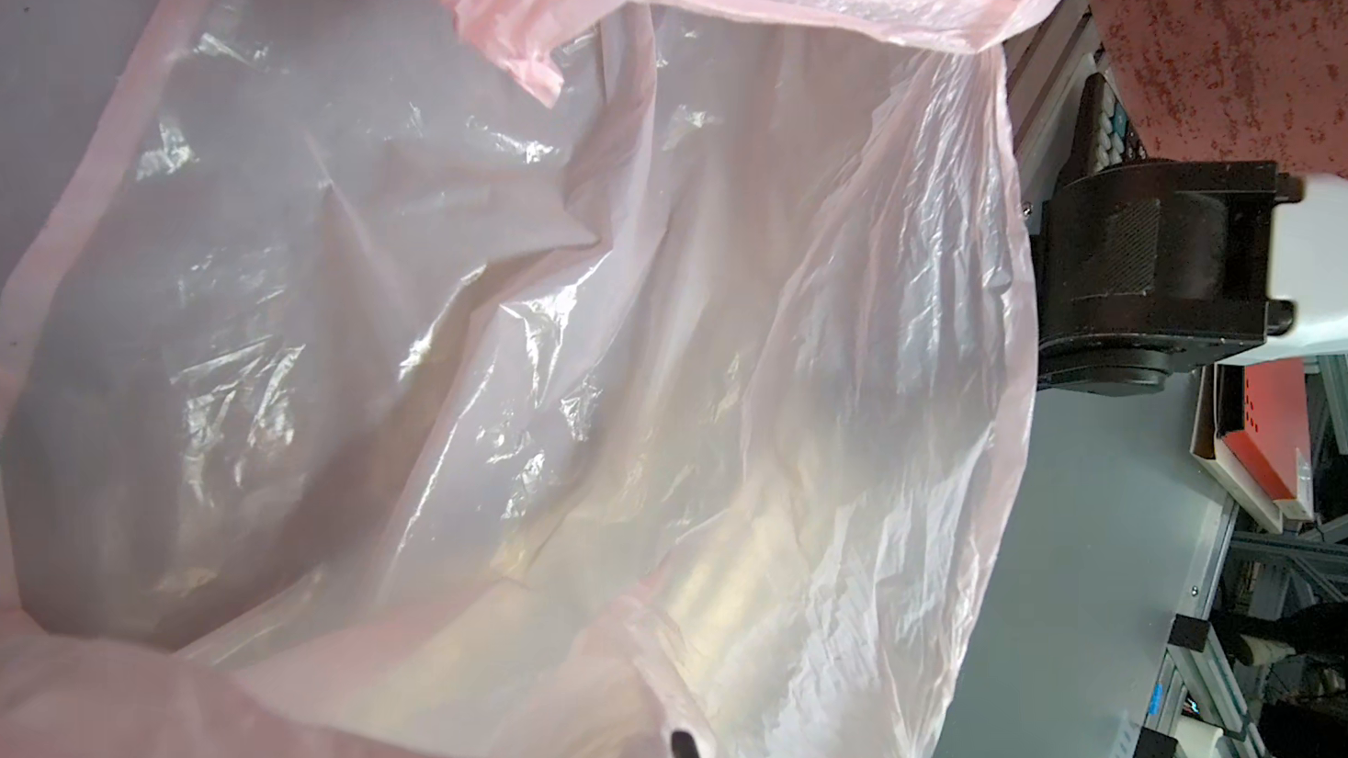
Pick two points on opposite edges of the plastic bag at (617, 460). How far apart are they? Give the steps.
Physical size ≈ 28.5 cm
Opposite edges: (30, 247), (981, 592)
Size in the image = √((981 - 30)² + (592 - 247)²) = 1012 px
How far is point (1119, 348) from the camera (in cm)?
24.9
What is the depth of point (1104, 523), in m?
0.512
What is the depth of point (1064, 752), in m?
0.481
